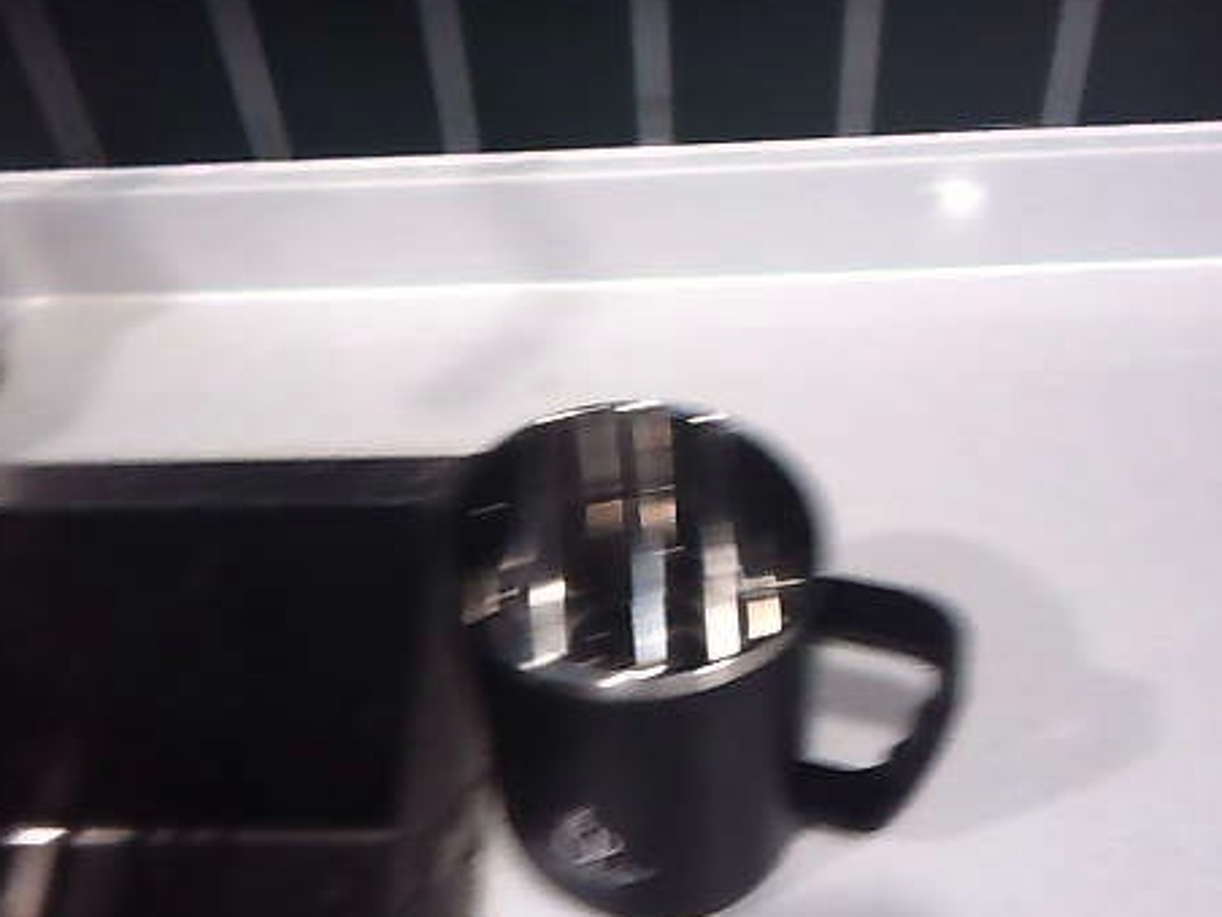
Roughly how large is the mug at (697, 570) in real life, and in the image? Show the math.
True size ≈ 12.3 cm
Endpoints: (661, 404), (764, 874)
Size in the image = √((764 - 661)² + (874 - 404)²) = 481 px
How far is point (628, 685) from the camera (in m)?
0.243
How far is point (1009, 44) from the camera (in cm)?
45.1
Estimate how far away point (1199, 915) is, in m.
0.310
